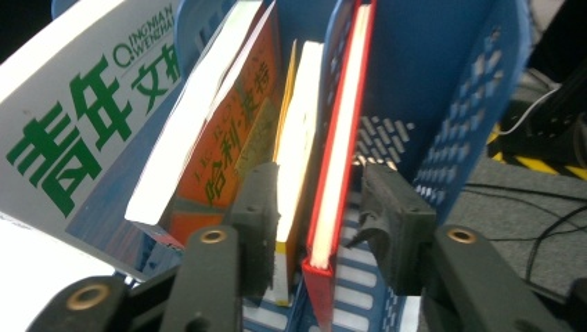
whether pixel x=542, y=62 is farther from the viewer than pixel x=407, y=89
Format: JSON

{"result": true}

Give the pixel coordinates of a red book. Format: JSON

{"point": [342, 145]}

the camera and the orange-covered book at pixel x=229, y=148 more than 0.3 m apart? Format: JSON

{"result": false}

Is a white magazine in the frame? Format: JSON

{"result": true}

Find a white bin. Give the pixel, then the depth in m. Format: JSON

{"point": null, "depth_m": null}

